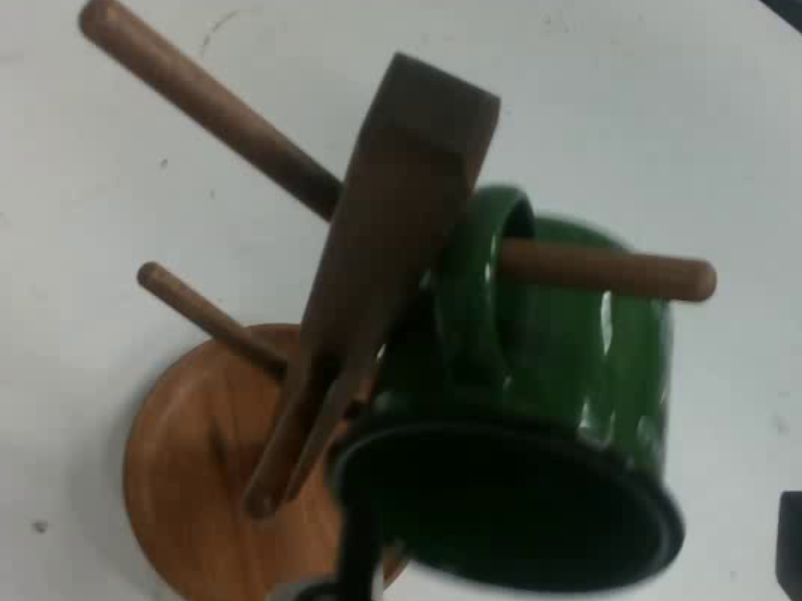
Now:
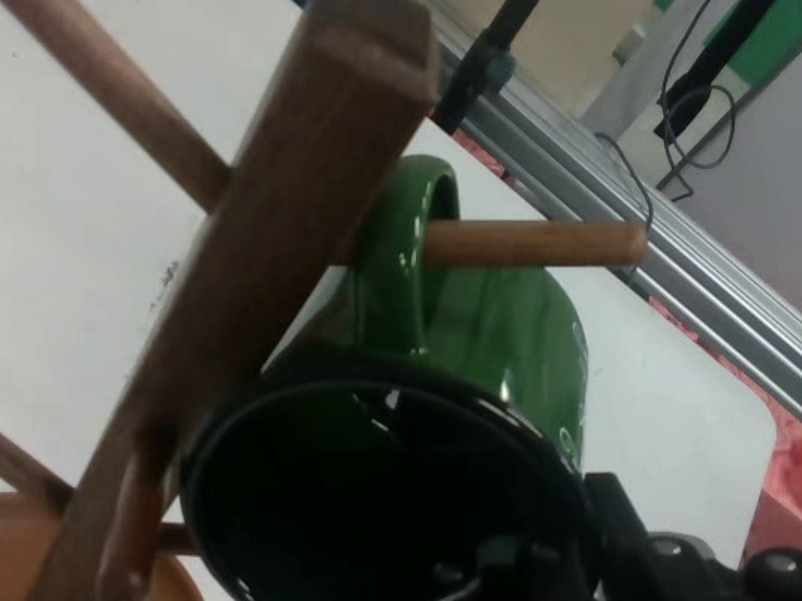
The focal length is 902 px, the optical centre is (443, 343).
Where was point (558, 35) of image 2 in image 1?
out of view
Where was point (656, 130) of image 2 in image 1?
out of view
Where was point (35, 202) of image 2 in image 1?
[279, 58]
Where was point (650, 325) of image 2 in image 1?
out of view
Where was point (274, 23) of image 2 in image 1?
out of view
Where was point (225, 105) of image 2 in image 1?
out of view
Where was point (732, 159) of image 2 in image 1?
out of view
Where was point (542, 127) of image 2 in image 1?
out of view
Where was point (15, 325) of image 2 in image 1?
hidden
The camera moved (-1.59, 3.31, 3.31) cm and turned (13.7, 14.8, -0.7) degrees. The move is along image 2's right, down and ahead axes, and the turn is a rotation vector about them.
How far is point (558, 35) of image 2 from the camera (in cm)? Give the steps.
In image 1: out of view, so can't triangulate
Depth ≈ 87.6 cm
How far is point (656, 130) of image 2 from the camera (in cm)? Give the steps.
In image 1: out of view, so can't triangulate
Depth ≈ 110.3 cm
